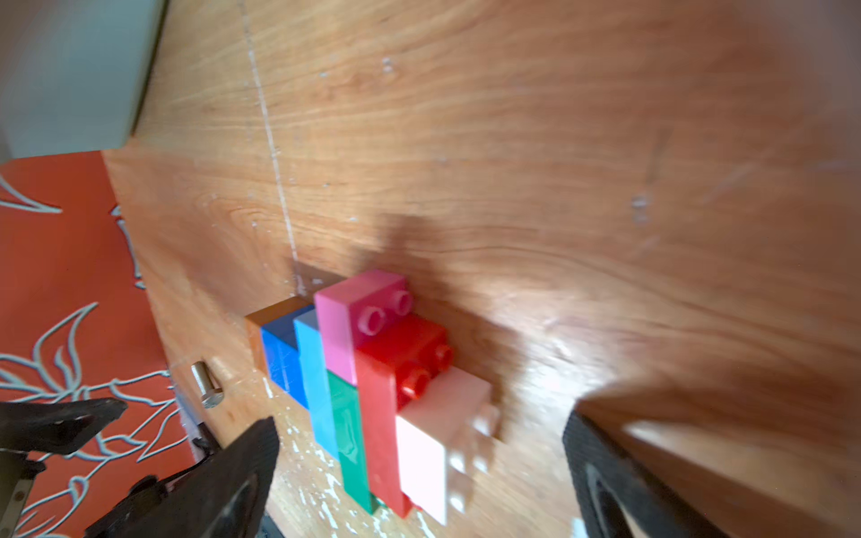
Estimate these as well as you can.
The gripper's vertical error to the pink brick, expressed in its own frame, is 3 centimeters up.
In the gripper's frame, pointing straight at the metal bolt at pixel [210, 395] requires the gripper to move down.
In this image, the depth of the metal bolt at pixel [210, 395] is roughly 36 centimeters.
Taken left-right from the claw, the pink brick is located 2 centimeters left.
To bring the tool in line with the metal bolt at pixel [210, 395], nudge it left.
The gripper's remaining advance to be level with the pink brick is 3 centimeters.
